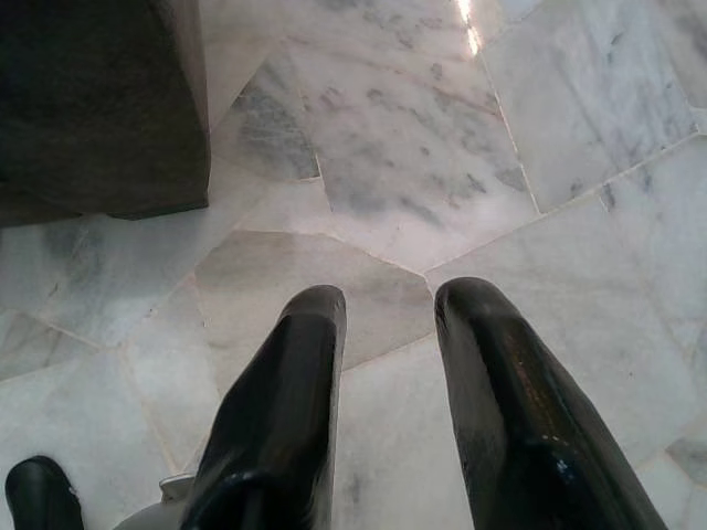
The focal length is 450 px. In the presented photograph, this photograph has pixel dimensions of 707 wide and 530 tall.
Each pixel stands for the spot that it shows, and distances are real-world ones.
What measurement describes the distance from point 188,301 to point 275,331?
620 millimetres

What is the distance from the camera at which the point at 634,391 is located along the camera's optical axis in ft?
2.264

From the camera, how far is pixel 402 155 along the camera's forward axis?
0.722 meters

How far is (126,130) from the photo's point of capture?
1.262 ft

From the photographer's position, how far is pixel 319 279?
2.198ft

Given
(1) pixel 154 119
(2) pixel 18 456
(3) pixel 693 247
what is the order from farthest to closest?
(3) pixel 693 247 > (2) pixel 18 456 > (1) pixel 154 119

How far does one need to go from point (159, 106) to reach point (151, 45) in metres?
0.071

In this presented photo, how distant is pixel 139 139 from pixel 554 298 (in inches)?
24.20

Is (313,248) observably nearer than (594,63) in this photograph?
Yes

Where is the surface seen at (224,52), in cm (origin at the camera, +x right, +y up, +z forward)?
(-21.3, 33.9, 74.0)

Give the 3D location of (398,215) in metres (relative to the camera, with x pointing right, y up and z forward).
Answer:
(0.070, 0.065, 0.701)

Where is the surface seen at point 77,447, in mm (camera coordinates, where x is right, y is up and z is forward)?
(-374, -260, 604)

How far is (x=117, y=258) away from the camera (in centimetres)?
65.3

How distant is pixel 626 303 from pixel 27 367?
2.957ft

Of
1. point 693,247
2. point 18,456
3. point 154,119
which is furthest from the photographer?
point 693,247

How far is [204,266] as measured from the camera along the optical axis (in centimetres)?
66.0

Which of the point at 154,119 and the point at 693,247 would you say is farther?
the point at 693,247

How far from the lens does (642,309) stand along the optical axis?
714 millimetres

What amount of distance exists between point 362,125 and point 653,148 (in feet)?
1.642

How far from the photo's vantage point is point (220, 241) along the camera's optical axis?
2.199 feet

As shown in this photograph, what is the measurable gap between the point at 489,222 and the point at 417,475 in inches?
15.53

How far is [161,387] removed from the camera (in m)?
0.625
